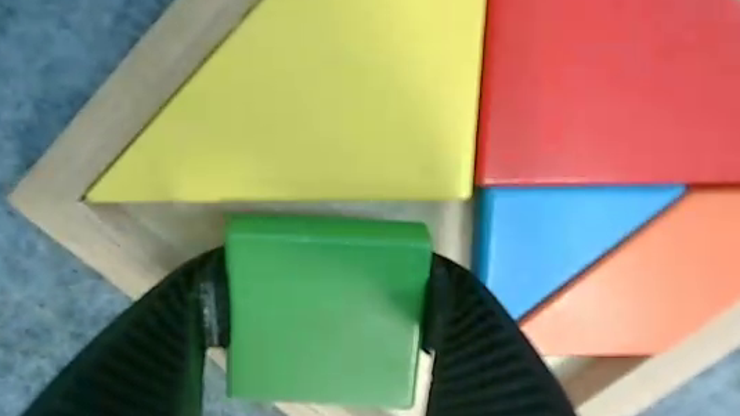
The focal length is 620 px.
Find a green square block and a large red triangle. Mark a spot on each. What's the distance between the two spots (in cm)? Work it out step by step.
Green square block: at (325, 279), depth ≈ 11.0 cm
Large red triangle: at (602, 15), depth ≈ 9.8 cm
Gap in the image plane ≈ 6.2 cm
Depth gap = 11.0 - 9.8 = 1.2 cm
Total distance = √(gap in the image plane² + depth gap²) = √(6.2² + 1.2²) = 6.3 cm
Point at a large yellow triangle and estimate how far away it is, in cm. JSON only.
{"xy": [339, 71], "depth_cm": 10.3}
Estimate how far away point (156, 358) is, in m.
0.093
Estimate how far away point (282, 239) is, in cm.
10.8
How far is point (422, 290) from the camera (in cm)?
11.0
